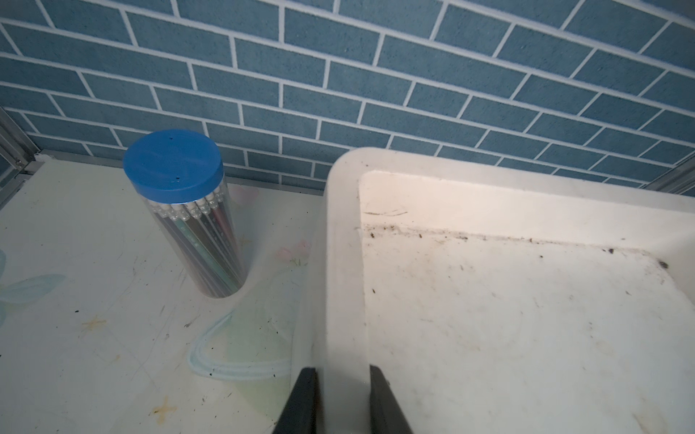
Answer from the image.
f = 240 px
Pointing the fingers straight at the blue-lidded pencil tube near (188,211) calls for a shift of 5 in to the left and 1 in up.
The forward distance from the fingertips along the approach axis to the blue-lidded pencil tube near (188,211) is 5 in.
